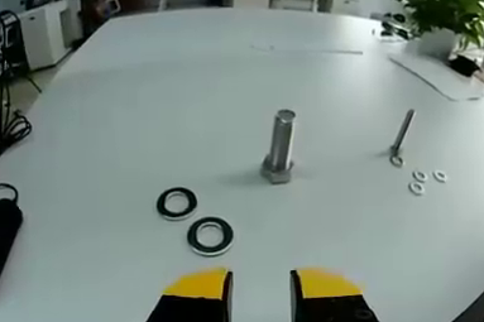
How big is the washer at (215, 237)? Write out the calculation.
Actual size: about 3.6 cm
Endpoints: (187, 237), (233, 237)
Size in the image = 233 - 187 = 46 px
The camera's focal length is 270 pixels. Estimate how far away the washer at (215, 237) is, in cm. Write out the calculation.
Distance from the camera = focal length * actual size / size in the image = 270 * 3.6 / 46 = 21.1 cm
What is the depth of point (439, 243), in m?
0.205
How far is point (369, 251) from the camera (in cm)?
20.0
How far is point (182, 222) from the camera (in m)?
0.211
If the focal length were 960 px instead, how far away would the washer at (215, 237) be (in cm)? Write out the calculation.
Distance from the camera = focal length * actual size / size in the image = 960 * 3.6 / 46 = 75.1 cm
